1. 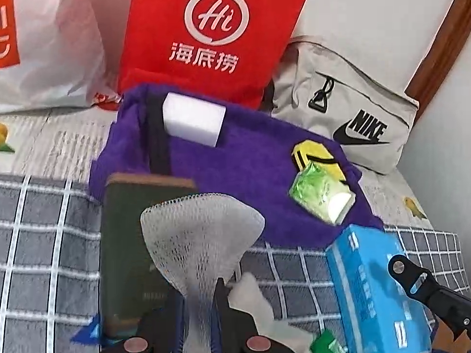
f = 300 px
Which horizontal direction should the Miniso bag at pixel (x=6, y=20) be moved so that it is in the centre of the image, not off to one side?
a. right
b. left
a
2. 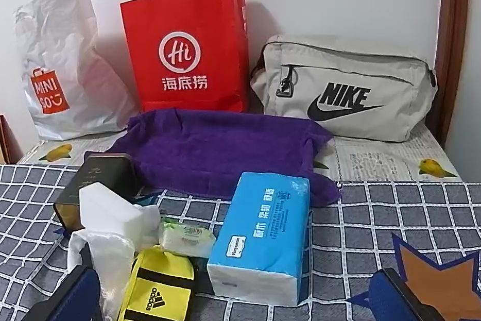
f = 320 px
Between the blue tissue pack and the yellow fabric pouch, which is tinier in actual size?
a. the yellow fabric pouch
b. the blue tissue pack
a
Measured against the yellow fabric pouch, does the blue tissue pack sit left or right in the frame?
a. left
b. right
b
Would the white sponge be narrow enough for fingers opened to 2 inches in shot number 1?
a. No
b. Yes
a
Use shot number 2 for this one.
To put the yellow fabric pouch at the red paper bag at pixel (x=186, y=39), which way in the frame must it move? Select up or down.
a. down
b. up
b
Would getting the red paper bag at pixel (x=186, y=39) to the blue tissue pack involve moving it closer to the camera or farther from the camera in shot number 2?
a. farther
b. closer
b
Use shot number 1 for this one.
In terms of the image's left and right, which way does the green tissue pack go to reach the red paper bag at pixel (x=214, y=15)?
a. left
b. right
a
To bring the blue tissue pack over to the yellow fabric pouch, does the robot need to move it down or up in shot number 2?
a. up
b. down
b
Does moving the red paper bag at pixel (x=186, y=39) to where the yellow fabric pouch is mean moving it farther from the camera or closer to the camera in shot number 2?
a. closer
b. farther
a
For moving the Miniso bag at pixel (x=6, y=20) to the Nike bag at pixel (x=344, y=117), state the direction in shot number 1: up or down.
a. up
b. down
b
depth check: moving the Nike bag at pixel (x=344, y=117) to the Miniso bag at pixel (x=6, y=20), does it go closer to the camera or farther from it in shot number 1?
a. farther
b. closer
b
